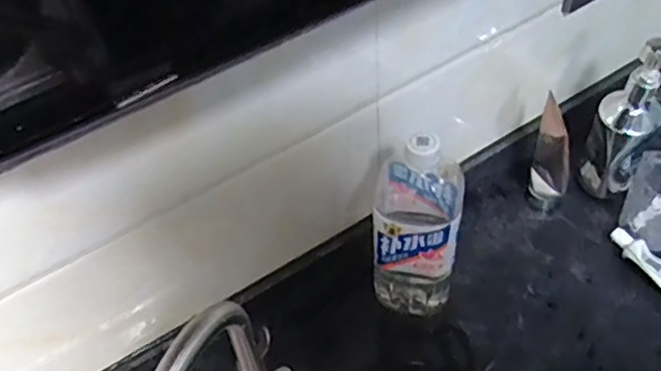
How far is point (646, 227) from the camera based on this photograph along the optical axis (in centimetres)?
68.3

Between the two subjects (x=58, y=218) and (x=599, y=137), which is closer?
(x=58, y=218)

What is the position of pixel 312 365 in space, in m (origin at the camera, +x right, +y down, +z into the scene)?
(-0.019, 0.185, 0.628)

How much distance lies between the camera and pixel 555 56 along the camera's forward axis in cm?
71.7

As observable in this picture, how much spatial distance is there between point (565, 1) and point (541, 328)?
348 millimetres

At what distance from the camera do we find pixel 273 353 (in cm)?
63.4

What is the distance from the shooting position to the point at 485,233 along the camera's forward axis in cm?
74.3

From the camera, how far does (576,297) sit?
0.67m

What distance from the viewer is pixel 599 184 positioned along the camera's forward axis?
747mm

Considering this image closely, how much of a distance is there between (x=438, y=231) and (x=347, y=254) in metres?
0.19

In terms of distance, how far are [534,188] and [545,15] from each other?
8.13 inches

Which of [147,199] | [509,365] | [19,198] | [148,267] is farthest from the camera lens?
[509,365]

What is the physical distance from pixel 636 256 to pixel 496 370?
0.21 m

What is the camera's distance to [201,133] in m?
0.49

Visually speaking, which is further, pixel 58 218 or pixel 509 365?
pixel 509 365

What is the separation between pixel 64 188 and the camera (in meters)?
0.43

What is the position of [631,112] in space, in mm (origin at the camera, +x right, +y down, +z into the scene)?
(324, -79, 666)

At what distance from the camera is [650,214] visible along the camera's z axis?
670 millimetres

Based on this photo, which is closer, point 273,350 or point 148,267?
point 148,267

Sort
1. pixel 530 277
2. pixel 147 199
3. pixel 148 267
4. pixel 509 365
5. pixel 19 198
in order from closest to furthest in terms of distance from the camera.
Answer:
1. pixel 19 198
2. pixel 147 199
3. pixel 148 267
4. pixel 509 365
5. pixel 530 277

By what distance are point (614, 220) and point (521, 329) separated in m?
0.19

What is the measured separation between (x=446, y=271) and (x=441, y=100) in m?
0.29

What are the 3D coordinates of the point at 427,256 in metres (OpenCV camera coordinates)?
(0.092, 0.067, 0.579)
